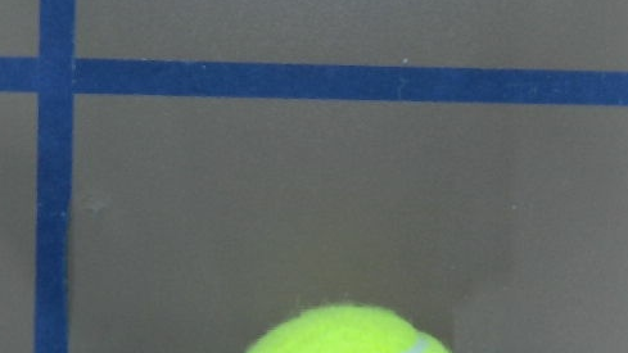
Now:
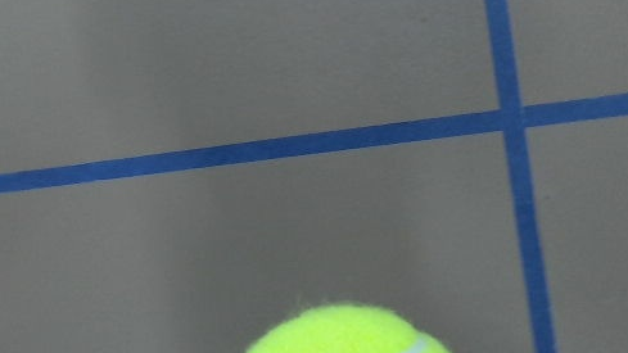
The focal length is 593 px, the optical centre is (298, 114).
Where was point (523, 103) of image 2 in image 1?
[76, 53]
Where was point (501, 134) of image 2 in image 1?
[35, 98]
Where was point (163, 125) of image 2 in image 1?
out of view
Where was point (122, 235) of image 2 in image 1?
out of view
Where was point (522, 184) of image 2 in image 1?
[54, 183]
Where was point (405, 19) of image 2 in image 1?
out of view
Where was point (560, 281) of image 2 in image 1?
[90, 347]
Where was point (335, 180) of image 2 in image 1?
out of view
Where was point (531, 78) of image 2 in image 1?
[94, 15]
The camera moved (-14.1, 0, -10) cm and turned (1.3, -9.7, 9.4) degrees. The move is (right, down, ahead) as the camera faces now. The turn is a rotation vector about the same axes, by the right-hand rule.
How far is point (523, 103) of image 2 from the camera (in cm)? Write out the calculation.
Match in image 1: (76, 53)
Lens distortion: small
Without the rotation = (76, 53) rotated by (-1.3, 9.7, -9.4) degrees = (179, 96)
Parallax in x = 179 - 523 = -344 px
Pixels from centre = 179 - 298 = -119 px
Depth = (focal length * move right - pixels from centre * move ahead) / parallax = (593 * (-14.1) - (-119) * (-10)) / (-344) = (-8361.3 - 1190) / (-344) = -9551.3 / (-344) = 27.8 cm
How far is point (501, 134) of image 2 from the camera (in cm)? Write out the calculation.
Match in image 1: (35, 98)
Lens distortion: small
Without the rotation = (35, 98) rotated by (-1.3, 9.7, -9.4) degrees = (149, 145)
Parallax in x = 149 - 501 = -352 px
Pixels from centre = 149 - 298 = -149 px
Depth = (focal length * move right - pixels from centre * move ahead) / parallax = (593 * (-14.1) - (-149) * (-10)) / (-352) = (-8361.3 - 1490) / (-352) = -9851.3 / (-352) = 28.0 cm
